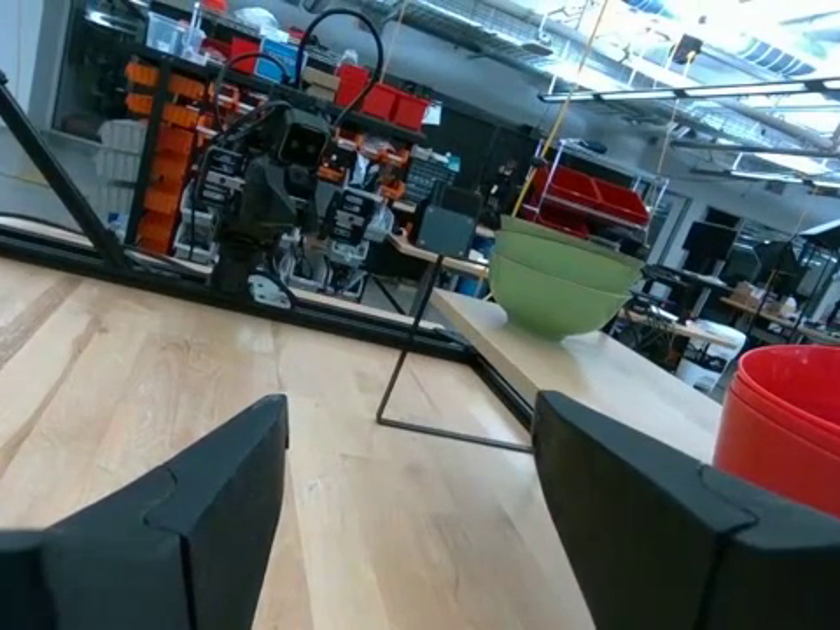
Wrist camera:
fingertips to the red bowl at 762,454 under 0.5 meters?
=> Yes
